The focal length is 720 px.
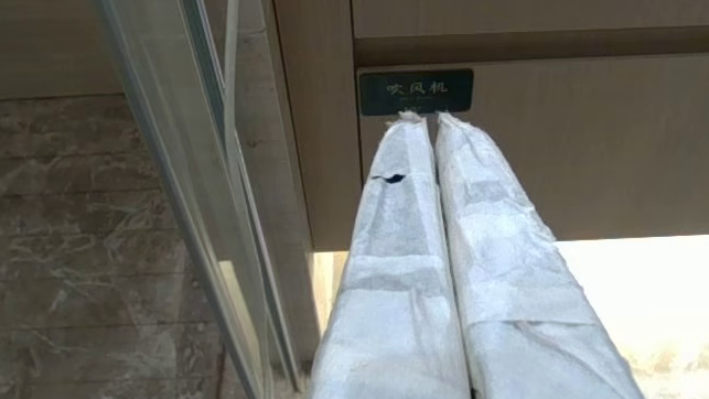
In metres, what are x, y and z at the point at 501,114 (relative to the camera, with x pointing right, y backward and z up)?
(0.132, -0.644, 0.079)

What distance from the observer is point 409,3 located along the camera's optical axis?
543 millimetres

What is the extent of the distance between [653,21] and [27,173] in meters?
0.958

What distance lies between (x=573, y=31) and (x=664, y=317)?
0.576 m

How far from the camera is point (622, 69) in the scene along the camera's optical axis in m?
0.606

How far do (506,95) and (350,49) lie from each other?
6.01 inches

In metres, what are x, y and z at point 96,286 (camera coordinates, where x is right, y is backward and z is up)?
(-0.363, -0.989, -0.119)

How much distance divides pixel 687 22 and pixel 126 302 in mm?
768

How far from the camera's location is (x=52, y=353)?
920 mm

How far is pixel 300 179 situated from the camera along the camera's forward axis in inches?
25.75

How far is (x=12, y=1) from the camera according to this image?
3.584 feet

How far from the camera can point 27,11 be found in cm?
110.8

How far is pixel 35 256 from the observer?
102.3 cm

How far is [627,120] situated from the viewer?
658 millimetres

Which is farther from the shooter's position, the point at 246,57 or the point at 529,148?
the point at 529,148

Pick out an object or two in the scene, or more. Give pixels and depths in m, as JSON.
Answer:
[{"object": "black label", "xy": [417, 89], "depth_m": 0.617}]

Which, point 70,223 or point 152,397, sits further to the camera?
point 70,223
